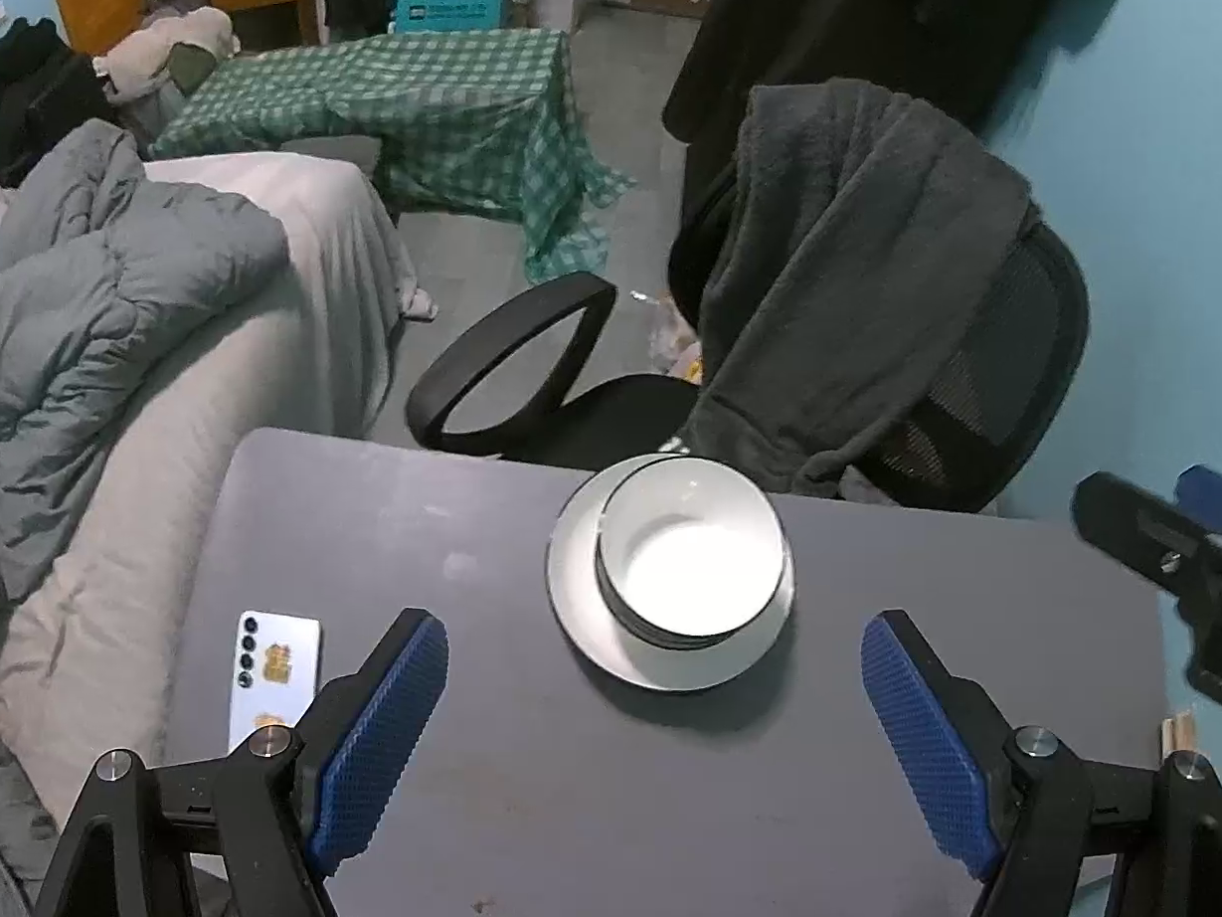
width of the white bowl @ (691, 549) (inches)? 4.3
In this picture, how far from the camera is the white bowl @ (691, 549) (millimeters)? 348
